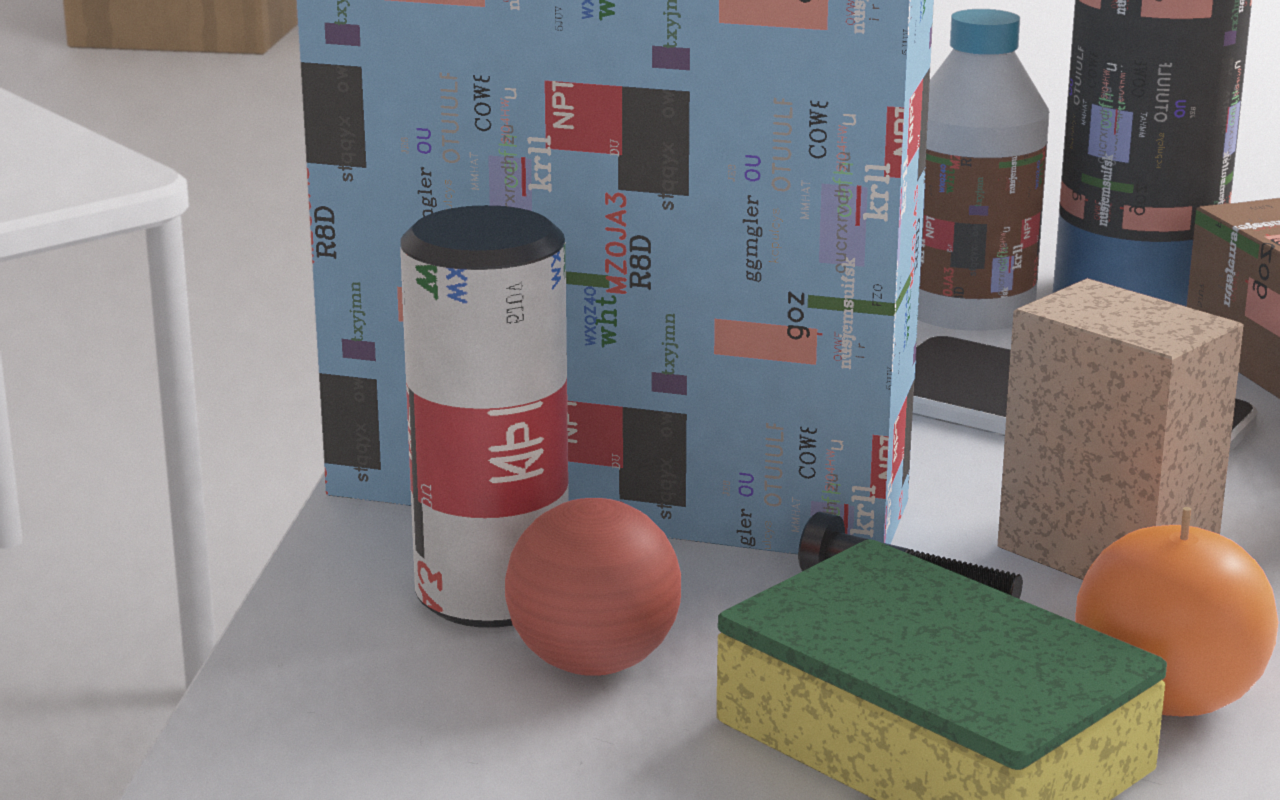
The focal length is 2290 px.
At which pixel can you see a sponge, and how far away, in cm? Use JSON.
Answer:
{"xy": [936, 685], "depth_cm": 65.9}

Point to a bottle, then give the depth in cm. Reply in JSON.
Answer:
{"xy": [982, 178], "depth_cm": 99.3}

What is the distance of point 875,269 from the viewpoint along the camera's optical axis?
76.9 cm

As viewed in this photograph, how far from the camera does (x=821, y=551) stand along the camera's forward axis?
79.1cm

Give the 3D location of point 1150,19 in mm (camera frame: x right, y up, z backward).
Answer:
(217, 162, -973)

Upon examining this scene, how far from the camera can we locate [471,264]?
28.16 inches

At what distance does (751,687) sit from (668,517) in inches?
5.54

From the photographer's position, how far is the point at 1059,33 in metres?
1.515

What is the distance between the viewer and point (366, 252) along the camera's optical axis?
2.687ft

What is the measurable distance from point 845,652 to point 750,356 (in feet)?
0.489

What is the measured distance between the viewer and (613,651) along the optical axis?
0.716 m

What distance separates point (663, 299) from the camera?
0.795m

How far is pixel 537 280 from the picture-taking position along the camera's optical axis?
724 millimetres

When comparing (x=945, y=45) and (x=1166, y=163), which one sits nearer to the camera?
(x=1166, y=163)

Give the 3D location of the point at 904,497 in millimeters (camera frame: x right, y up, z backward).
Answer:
(98, -36, -848)

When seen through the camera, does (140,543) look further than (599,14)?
Yes

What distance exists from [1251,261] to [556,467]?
35.4 centimetres

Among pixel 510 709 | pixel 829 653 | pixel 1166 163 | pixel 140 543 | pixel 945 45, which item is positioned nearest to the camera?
pixel 829 653

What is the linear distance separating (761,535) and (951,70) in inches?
10.86
